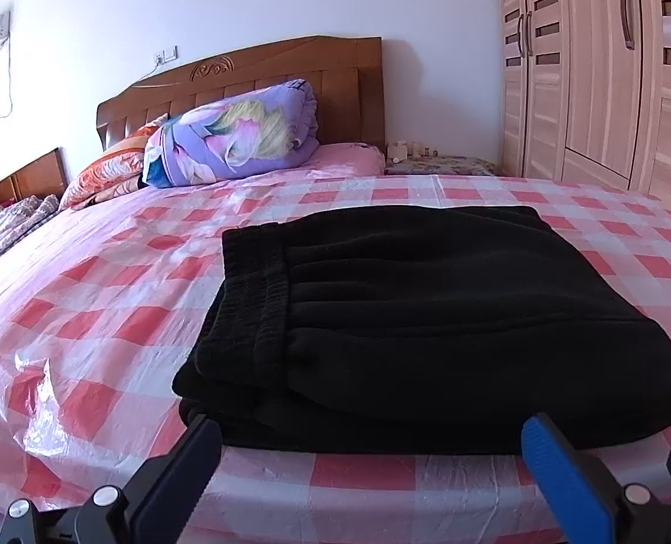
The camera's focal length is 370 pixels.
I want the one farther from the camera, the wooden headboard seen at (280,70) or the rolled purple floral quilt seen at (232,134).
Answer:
The more distant is the wooden headboard.
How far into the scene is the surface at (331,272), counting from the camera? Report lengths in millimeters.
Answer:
Estimated at 244 mm.
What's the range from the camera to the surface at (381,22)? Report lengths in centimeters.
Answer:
About 153.2 cm.
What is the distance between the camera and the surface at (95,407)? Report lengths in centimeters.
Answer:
Estimated at 23.2 cm.
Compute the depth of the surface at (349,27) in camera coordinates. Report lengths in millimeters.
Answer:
Approximately 1567 mm.
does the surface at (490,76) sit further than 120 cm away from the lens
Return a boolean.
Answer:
true
